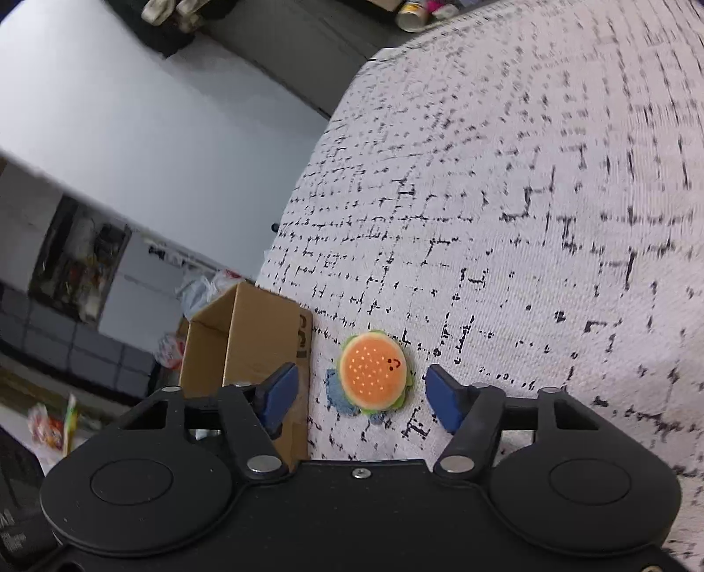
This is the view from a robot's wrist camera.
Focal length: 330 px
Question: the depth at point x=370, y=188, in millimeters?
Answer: Approx. 353 millimeters

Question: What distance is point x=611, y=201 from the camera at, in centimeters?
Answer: Approx. 14.9 centimeters

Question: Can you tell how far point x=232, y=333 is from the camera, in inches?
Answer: Approx. 10.8 inches

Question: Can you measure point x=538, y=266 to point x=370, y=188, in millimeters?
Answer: Approx. 222 millimeters

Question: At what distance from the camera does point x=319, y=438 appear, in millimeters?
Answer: Approx. 282 millimeters

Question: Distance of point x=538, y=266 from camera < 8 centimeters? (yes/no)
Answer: No

